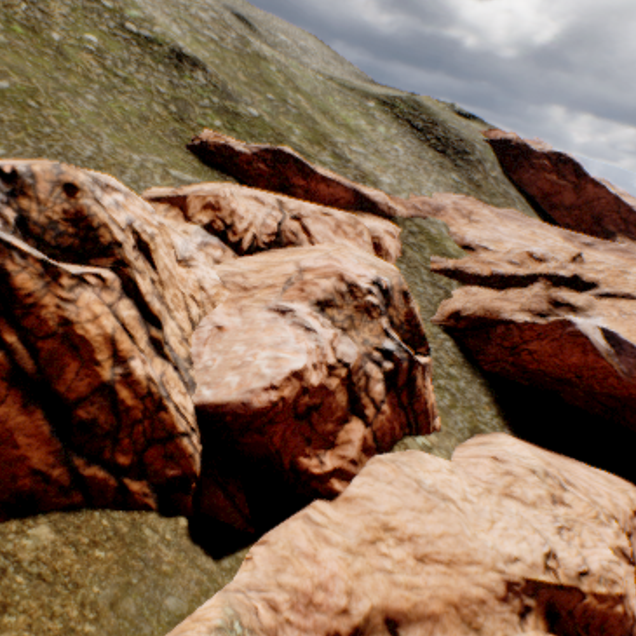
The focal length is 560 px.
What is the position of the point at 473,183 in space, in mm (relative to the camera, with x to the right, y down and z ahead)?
(17343, -15273, 68782)

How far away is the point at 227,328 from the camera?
24.1 metres

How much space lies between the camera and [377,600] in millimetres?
18354

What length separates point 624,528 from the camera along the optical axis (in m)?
28.2

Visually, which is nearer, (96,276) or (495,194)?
(96,276)

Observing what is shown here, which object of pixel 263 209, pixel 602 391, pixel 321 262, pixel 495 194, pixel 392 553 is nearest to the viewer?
pixel 392 553

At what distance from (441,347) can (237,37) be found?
45.7 meters

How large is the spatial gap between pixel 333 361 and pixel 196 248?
1027 cm

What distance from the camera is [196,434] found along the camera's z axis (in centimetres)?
1961

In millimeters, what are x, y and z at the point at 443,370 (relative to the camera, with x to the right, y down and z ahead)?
(7544, 3364, 36000)

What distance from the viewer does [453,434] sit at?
3140cm

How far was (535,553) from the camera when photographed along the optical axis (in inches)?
880

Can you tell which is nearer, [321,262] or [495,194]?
[321,262]

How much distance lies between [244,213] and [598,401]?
25974mm

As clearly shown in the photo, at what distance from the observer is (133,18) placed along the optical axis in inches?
1960

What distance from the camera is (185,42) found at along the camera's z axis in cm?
5364

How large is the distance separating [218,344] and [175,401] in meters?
4.76

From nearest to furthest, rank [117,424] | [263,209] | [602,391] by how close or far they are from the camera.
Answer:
[117,424], [263,209], [602,391]

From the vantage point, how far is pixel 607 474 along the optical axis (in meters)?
32.8

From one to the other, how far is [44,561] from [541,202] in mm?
76395

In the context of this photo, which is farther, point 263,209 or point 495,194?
point 495,194

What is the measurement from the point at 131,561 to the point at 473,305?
98.3 ft

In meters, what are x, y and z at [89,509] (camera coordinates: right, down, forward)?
(-7.32, 6.15, 16.68)
